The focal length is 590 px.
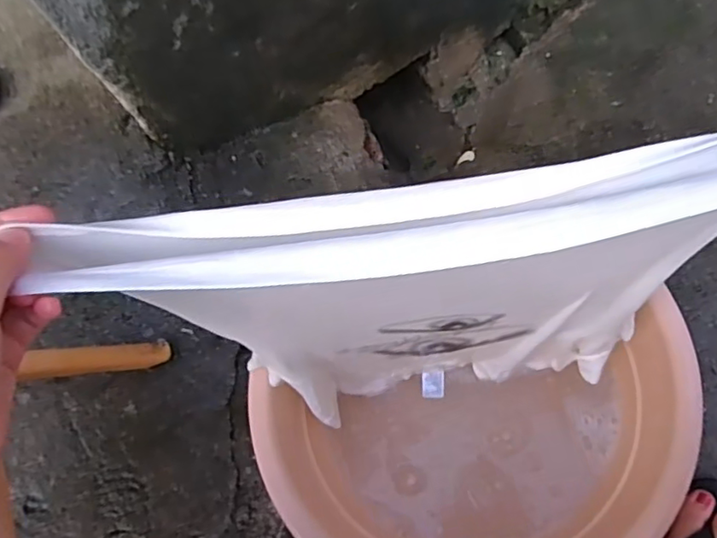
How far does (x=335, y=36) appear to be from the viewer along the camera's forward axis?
0.789 meters

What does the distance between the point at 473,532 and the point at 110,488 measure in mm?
437

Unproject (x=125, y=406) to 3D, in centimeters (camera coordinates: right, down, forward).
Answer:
(-28.7, 17.2, 75.6)

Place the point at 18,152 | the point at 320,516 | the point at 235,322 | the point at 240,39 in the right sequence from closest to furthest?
the point at 235,322 → the point at 320,516 → the point at 240,39 → the point at 18,152

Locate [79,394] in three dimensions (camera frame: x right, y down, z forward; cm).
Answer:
(-34.0, 15.5, 75.6)

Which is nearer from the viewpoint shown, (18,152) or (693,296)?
(693,296)

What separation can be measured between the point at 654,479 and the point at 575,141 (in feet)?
1.543

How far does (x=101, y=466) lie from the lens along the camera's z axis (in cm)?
74.0

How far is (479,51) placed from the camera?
927 millimetres

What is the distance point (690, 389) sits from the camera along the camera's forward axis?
0.548m

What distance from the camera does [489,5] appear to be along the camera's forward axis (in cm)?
86.5

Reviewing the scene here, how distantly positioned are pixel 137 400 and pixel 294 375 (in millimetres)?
297

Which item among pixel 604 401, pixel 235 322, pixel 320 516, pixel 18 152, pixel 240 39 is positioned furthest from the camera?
pixel 18 152

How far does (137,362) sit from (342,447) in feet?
0.830

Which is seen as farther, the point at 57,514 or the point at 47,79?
the point at 47,79

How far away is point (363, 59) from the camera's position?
2.779 feet

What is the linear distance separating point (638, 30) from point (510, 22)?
0.190m

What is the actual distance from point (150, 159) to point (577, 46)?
2.018ft

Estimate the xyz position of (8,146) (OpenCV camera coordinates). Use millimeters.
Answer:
(-441, -154, 803)

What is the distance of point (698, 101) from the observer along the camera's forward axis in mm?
771

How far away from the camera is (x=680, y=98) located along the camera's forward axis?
0.781 metres

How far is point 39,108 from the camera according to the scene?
2.652 ft

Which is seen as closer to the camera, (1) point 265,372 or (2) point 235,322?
(2) point 235,322
